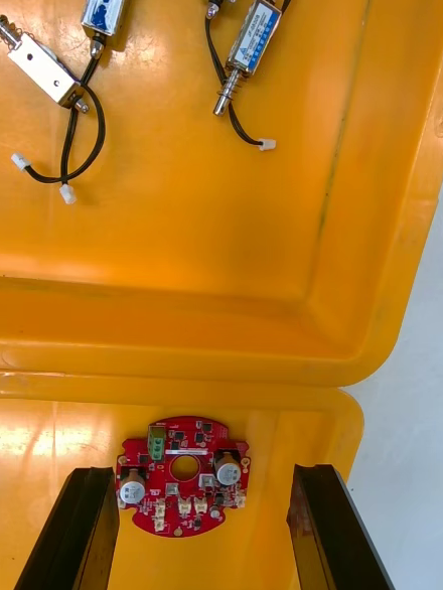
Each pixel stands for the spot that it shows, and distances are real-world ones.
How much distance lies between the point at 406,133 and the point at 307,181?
0.207 ft

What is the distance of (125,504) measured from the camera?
0.26m

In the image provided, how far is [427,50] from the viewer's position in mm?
158

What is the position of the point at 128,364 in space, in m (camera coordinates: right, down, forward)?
(-0.042, 0.031, 0.175)

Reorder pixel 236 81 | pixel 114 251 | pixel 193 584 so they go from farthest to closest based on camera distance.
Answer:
pixel 193 584 > pixel 114 251 > pixel 236 81

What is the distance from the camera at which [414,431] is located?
0.30m

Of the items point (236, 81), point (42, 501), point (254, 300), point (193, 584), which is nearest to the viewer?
point (236, 81)

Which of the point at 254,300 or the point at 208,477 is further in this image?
the point at 208,477

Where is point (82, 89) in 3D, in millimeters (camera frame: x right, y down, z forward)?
(-65, -97, 181)

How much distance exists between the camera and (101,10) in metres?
0.17

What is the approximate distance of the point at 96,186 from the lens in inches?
8.19

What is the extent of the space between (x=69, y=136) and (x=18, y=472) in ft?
0.71

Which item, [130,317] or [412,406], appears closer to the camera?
[130,317]

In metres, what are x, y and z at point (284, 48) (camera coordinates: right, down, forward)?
(0.032, -0.124, 0.198)

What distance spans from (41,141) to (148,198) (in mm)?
61

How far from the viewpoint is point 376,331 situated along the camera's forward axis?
0.609 ft

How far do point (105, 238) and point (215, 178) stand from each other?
0.07 metres

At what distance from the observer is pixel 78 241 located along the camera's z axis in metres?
0.22

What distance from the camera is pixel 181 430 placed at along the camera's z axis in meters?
0.26

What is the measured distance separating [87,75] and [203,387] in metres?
0.16

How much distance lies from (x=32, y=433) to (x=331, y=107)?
0.868 feet

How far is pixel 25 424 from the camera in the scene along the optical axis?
0.811 ft

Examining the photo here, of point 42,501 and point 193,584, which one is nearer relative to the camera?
point 42,501
